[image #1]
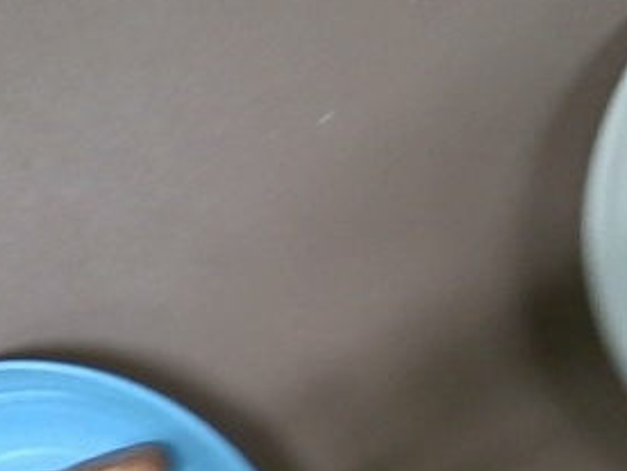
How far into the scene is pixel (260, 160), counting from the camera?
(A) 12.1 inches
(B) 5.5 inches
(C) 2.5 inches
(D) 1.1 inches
(A) 12.1 inches
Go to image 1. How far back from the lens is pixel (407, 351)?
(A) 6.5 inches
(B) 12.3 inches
(B) 12.3 inches
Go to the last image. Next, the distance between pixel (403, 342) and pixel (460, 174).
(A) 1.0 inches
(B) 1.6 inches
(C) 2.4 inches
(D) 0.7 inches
(C) 2.4 inches
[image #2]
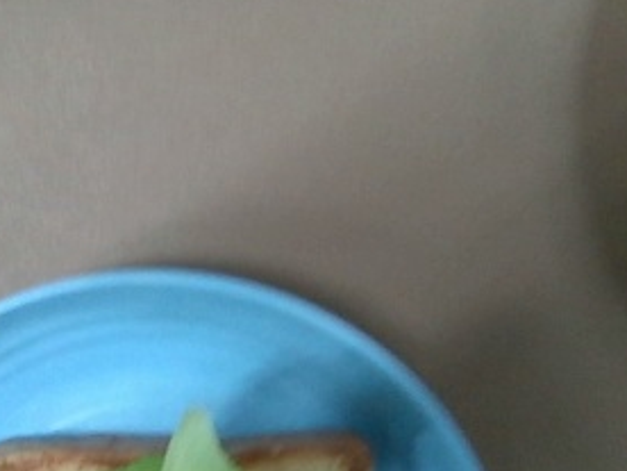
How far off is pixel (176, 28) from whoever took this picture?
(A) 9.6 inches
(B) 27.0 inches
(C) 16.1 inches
(A) 9.6 inches
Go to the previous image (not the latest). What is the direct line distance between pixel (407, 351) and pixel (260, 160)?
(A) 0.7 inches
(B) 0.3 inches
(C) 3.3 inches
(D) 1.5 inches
(C) 3.3 inches
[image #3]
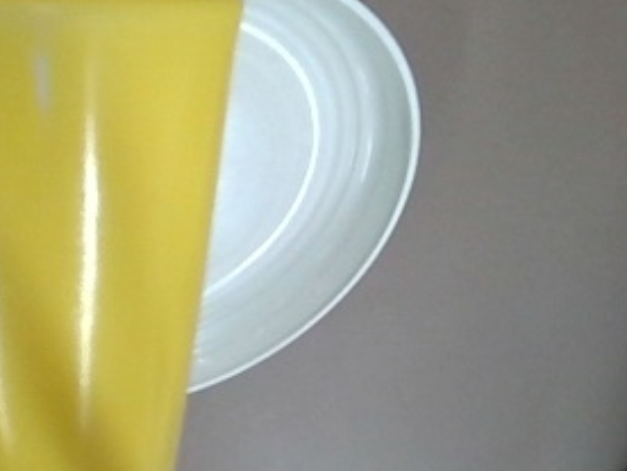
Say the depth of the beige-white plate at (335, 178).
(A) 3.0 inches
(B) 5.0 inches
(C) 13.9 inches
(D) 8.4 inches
(C) 13.9 inches
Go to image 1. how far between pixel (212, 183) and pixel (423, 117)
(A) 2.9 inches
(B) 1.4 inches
(A) 2.9 inches
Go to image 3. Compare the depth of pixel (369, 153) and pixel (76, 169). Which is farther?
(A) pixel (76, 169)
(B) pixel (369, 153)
(B) pixel (369, 153)
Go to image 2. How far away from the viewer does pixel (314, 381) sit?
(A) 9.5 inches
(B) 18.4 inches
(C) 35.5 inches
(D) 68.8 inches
(A) 9.5 inches
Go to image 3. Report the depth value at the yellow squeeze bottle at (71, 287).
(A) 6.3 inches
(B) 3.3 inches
(B) 3.3 inches
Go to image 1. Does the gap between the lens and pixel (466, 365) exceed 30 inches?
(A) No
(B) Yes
(A) No
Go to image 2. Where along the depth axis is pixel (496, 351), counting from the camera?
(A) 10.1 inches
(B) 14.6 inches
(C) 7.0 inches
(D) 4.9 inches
(A) 10.1 inches
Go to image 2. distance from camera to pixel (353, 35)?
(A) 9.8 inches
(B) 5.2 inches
(A) 9.8 inches
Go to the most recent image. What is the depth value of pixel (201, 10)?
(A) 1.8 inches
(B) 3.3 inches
(B) 3.3 inches
